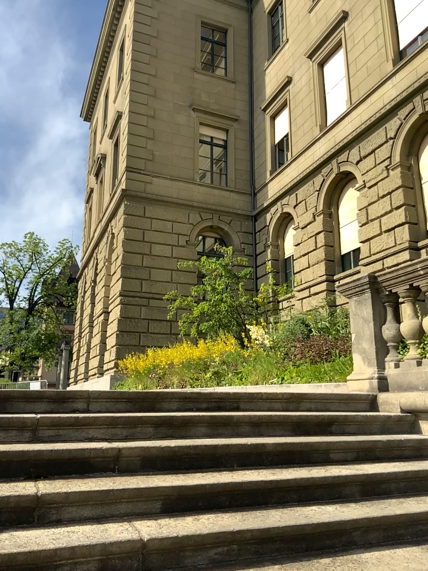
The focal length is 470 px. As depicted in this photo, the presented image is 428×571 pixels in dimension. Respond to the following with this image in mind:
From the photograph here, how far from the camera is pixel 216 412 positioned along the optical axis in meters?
3.23

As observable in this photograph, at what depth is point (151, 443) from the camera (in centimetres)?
264

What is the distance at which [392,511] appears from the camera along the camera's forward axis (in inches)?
93.7

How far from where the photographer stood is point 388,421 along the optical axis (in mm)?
3605

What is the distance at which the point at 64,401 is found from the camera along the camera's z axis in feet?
10.0

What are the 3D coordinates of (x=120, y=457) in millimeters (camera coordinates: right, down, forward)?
(-499, 957, 2553)

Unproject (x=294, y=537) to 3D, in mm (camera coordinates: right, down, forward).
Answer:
(377, 1199, 2205)

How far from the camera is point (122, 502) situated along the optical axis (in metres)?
2.19

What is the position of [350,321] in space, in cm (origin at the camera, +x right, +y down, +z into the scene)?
(136, 41, 471)

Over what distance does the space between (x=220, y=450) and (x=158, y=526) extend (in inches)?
31.2

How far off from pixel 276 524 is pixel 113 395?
1.47m

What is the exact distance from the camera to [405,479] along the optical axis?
9.28 feet

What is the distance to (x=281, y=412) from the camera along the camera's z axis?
11.2ft

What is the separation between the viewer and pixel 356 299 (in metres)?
4.62

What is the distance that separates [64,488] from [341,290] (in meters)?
3.41

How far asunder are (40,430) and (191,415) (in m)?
0.94
